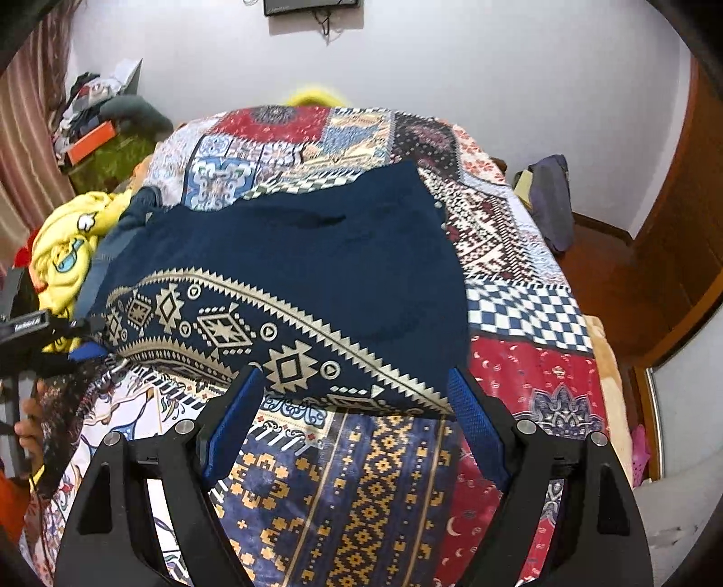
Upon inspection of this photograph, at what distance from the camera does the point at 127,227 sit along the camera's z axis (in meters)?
0.351

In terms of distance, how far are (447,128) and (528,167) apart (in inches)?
35.83

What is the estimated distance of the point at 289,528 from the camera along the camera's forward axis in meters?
0.127

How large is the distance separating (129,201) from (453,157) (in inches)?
24.97

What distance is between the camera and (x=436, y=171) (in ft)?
1.387

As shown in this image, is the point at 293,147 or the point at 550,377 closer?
the point at 550,377

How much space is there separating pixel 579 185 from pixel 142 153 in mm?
2420

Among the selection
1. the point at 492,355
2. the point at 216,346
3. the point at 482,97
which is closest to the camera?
the point at 216,346

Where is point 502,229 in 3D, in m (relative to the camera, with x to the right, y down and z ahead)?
(0.222, -0.104, 0.364)

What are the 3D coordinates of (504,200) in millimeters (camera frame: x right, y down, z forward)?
(264, -172, 414)

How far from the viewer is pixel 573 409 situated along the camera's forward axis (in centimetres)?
16.7

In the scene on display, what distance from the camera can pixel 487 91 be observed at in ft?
2.810

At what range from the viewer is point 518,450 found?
0.064 meters

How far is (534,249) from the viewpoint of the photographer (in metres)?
0.334

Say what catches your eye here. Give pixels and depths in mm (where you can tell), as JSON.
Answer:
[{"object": "patchwork bedspread", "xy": [353, 488], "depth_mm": 150}, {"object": "wooden floor", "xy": [606, 262]}, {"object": "yellow cartoon-print cloth", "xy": [68, 253]}, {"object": "large navy garment", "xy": [289, 271]}]

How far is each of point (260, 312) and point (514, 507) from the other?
0.564ft

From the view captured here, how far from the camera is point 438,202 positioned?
0.389 m

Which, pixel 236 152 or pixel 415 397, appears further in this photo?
pixel 236 152
